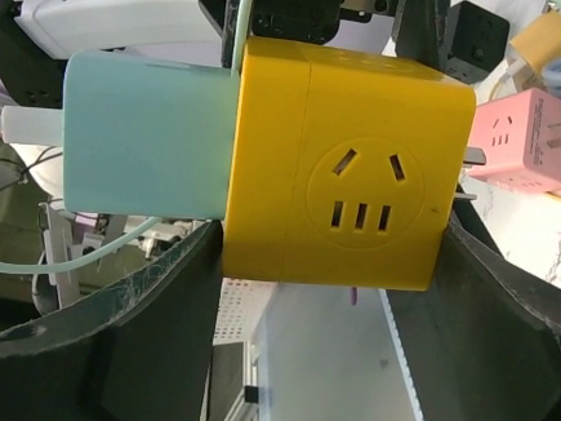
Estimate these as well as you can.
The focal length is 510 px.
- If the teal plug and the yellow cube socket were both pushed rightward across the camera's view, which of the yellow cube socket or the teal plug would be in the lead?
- the yellow cube socket
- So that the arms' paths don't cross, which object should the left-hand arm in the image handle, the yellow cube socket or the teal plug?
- the teal plug
